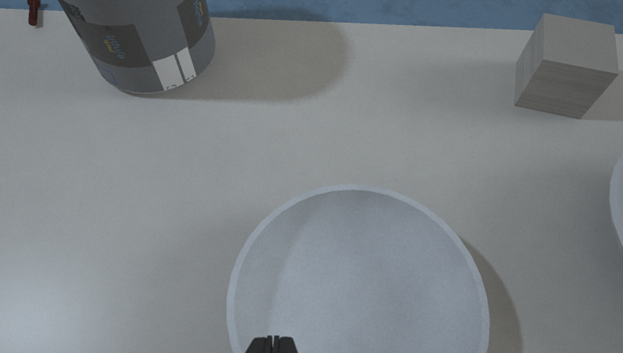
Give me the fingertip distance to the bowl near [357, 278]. about 0.059 m
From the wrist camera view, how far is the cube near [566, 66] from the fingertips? about 0.199 m
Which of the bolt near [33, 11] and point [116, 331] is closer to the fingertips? point [116, 331]
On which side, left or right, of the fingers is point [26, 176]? left
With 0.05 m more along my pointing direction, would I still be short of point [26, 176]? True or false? true
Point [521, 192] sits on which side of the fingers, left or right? right
